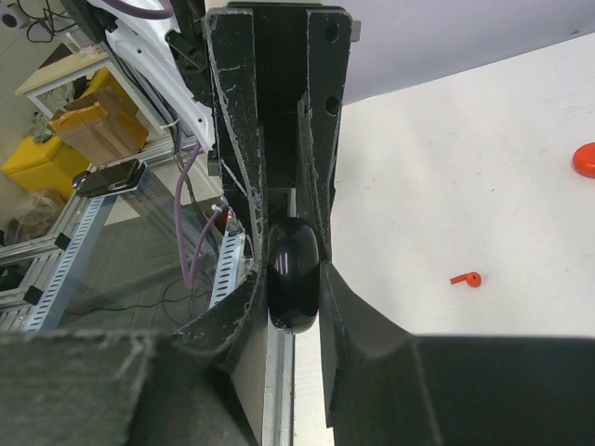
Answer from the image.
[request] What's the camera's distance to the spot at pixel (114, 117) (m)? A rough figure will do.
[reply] 0.83 m
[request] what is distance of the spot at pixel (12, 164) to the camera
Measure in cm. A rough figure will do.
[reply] 225 cm
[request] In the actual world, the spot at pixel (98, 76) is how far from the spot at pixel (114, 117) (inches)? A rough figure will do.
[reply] 82 in
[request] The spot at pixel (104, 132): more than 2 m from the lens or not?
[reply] no
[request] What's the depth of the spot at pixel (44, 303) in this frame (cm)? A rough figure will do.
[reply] 63 cm
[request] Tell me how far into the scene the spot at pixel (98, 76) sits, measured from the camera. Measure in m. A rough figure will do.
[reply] 2.49 m
